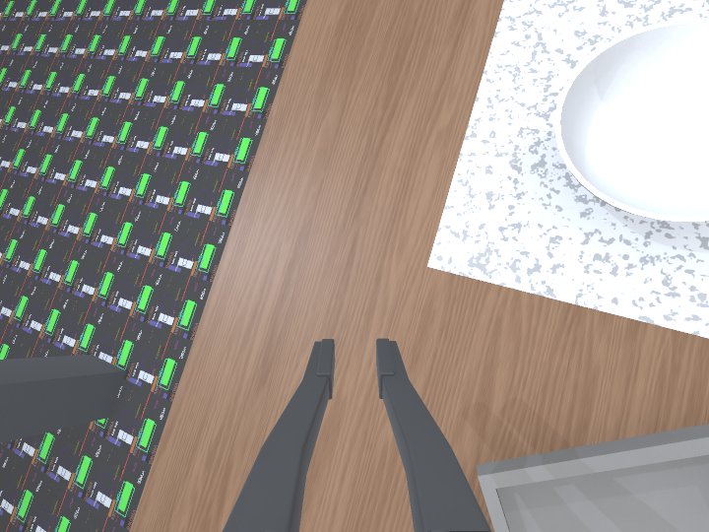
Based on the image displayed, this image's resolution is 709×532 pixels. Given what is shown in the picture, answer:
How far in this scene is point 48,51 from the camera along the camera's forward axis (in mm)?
1901

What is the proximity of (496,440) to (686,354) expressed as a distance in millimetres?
111

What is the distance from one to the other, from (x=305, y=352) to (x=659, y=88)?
279 millimetres

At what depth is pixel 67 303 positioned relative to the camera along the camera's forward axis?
1.50m

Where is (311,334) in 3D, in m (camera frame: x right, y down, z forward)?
(-0.031, 0.049, 0.248)

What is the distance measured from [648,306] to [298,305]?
216 mm

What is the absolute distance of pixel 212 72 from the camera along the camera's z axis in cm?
150.9

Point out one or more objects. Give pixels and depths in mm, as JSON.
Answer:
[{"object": "bowl", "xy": [642, 121], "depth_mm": 208}]

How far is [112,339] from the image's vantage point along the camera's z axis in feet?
4.55

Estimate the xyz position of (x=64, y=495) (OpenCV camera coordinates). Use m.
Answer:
(-1.107, 0.874, 1.312)

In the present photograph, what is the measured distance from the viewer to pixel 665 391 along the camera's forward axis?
18.4cm

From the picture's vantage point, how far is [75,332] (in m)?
1.45

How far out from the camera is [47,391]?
108.6 centimetres

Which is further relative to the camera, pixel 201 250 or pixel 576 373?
pixel 201 250

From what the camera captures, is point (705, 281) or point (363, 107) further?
point (363, 107)

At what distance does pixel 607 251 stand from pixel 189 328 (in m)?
1.35

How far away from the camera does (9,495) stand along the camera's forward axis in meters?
1.39

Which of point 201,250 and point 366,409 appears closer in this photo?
point 366,409
